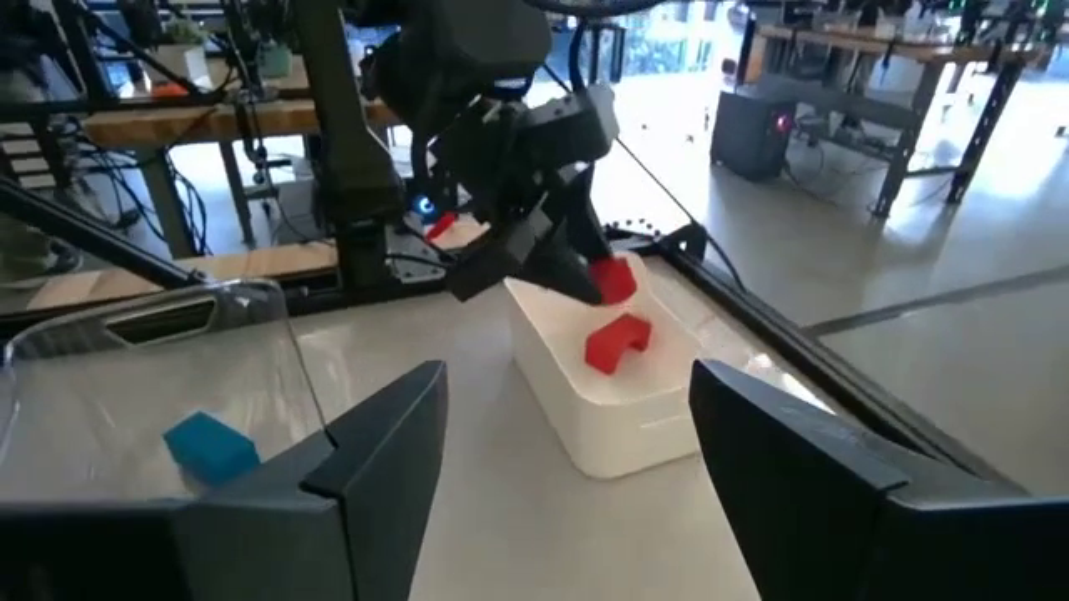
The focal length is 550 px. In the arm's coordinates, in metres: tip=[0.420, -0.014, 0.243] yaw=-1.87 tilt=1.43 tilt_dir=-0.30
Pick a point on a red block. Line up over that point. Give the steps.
Red block: at (625, 334)
Going straight down, the gripper lands: below the picture
Error right in the picture ≈ 0.073 m
Error up in the picture ≈ 0.336 m
Picture right, in the arm's axes = (cos(yaw), sin(yaw)) = (cos(-1.87), sin(-1.87)) = (-0.295, -0.956)
Picture up, in the arm's axes = (-sin(yaw), cos(yaw)) = (0.956, -0.295)
Move = error right × picture right + error up × picture up = 0.073 × (-0.295, -0.956) + 0.336 × (0.956, -0.295) = (0.300, -0.169) m
Goal = tip + move = (0.420, -0.014) + (0.300, -0.169) = (0.720, -0.183) m
Distance to move = √(0.300² + (-0.169)²) = 0.344 m
Lined up before the move (within 0.02 m)? 0.344 ≥ 0.02, so no
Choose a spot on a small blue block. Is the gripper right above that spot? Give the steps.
Small blue block: at (212, 451)
Going straight down, the gripper lands: below the picture
Error right in the picture ≈ -0.231 m
Error up in the picture ≈ 0.185 m
Picture right, in the arm's axes = (cos(yaw), sin(yaw)) = (cos(-1.87), sin(-1.87)) = (-0.295, -0.956)
Picture up, in the arm's axes = (-sin(yaw), cos(yaw)) = (0.956, -0.295)
Move = error right × picture right + error up × picture up = -0.231 × (-0.295, -0.956) + 0.185 × (0.956, -0.295) = (0.245, 0.166) m
Goal = tip + move = (0.420, -0.014) + (0.245, 0.166) = (0.665, 0.152) m
Distance to move = √(0.245² + 0.166²) = 0.296 m
Lined up (within 0.02 m)? 0.296 ≥ 0.02, so no
